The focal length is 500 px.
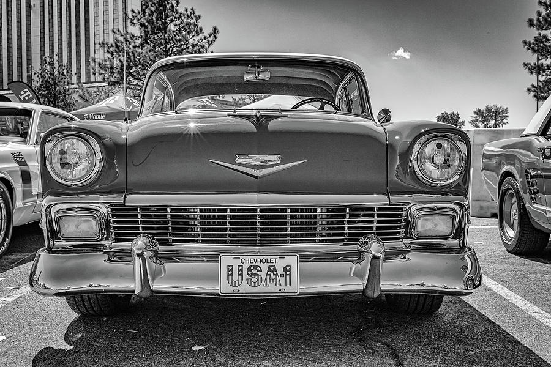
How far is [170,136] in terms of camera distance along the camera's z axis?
7.55ft

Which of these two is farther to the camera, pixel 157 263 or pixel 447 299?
pixel 447 299

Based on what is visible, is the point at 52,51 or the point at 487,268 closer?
the point at 487,268

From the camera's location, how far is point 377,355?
2.29 metres

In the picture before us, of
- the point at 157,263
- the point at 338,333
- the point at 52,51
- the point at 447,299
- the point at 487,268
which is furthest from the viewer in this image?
the point at 52,51

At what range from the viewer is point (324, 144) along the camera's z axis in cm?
231

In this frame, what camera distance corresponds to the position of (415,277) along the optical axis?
2201 mm

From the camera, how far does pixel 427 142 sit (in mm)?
2336

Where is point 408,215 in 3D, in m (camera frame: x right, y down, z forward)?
(0.61, 0.15, 2.28)

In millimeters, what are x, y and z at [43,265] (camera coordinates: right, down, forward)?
(-1035, 367, 2211)

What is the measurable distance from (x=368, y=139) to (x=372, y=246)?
524mm

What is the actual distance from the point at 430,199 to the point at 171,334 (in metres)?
1.45

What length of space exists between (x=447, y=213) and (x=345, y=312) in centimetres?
93

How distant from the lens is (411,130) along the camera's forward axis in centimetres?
235

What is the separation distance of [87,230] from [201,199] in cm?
55

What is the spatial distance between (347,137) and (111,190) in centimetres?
111

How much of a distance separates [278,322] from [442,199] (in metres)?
1.10

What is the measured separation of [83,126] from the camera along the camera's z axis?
229cm

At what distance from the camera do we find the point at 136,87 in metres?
20.0

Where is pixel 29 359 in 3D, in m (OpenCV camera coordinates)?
(-1.10, 0.79, 2.21)

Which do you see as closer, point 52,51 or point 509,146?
point 509,146

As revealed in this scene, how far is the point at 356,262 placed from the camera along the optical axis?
216 centimetres

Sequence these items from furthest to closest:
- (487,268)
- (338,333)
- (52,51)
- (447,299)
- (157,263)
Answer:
(52,51) → (487,268) → (447,299) → (338,333) → (157,263)
